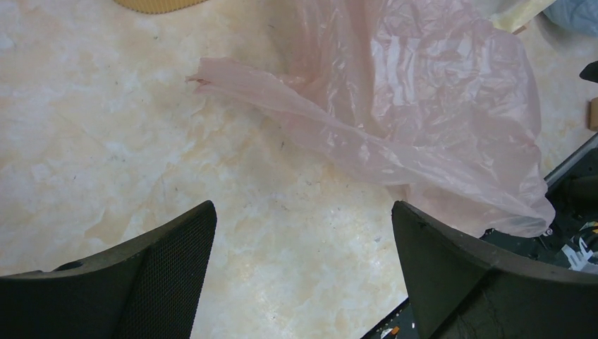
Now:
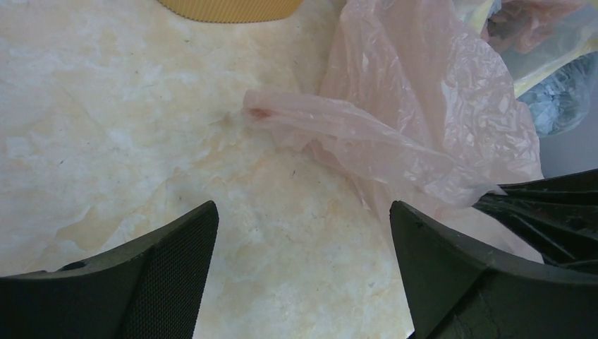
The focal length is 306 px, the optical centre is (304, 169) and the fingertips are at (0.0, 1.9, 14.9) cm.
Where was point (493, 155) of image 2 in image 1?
[466, 105]
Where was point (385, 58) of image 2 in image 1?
[327, 10]
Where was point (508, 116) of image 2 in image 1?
[475, 57]
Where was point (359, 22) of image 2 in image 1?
out of view
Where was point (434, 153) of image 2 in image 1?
[362, 133]
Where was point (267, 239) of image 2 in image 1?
[262, 211]
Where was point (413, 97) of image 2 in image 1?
[349, 58]
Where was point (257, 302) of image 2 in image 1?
[260, 268]
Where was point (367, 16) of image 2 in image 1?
out of view
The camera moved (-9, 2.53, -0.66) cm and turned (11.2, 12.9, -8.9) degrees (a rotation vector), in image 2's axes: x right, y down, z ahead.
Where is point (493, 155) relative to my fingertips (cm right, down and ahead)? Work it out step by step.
In image 1: (466, 105)
Lens distortion: small
Without the rotation = (466, 105) rotated by (-11.2, -12.9, 8.9) degrees = (387, 187)
Parallax in x = 387 - 493 = -106 px
Pixels from centre = 387 - 304 = 83 px
Depth = (focal length * move right - pixels from centre * move ahead) / parallax = (306 * (-9) - 83 * (-0.66)) / (-106) = (-2754 - (-54.78)) / (-106) = -2699.22 / (-106) = 25.5 cm
Right of the camera ~ 16.0 cm
Down from the camera ~ -1.2 cm
From the fingertips = (right, down, depth) - fingertips = (16.0, -1.2, 25.5) - (0.0, 1.9, 14.9) = (16.0, -3.1, 10.6) cm
Would the fingertips close on that exact spot? no
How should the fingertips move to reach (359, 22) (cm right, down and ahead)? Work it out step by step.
In image 1: out of view, so can't triangulate
Estimated depth ~ 27.9 cm
Right of the camera ~ 5.2 cm
Down from the camera ~ -13.5 cm
From the fingertips = (right, down, depth) - fingertips = (5.2, -13.5, 27.9) - (0.0, 1.9, 14.9) = (5.2, -15.4, 13.0) cm
Would the fingertips close on that exact spot? no
